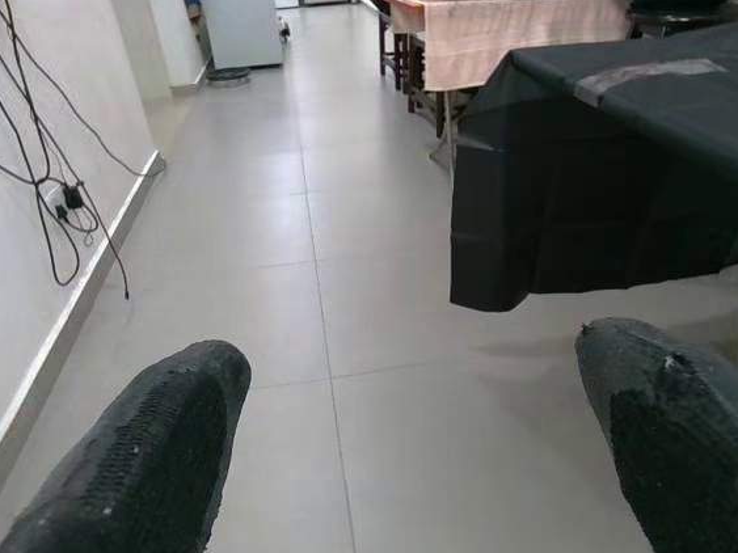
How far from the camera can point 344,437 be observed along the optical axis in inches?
41.44

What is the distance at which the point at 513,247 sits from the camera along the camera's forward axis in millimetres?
970

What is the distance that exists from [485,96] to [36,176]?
107.5 cm

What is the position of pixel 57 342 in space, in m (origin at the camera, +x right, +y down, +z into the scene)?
(-0.751, 0.160, 1.294)

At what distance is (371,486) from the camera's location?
0.957m

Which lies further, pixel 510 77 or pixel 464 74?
pixel 464 74

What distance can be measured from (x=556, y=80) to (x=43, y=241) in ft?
3.955

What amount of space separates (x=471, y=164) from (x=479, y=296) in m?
0.265

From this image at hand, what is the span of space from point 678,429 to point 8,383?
132.1 cm

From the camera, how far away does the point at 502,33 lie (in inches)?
55.38

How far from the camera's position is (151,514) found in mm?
64

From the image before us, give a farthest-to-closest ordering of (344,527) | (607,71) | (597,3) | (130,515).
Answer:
(597,3), (344,527), (607,71), (130,515)

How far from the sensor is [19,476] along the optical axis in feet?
3.386

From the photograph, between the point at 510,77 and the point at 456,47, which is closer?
the point at 510,77

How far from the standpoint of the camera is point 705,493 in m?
0.063

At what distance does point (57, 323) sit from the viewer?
4.337 feet

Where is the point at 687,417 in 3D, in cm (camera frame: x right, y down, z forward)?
(4.1, 1.8, 6.7)

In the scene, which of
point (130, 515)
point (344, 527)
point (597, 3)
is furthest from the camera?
point (597, 3)

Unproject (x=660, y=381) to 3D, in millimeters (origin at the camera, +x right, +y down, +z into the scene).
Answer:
(41, 15, 73)

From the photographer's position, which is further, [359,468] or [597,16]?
[597,16]

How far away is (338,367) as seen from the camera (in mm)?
1218
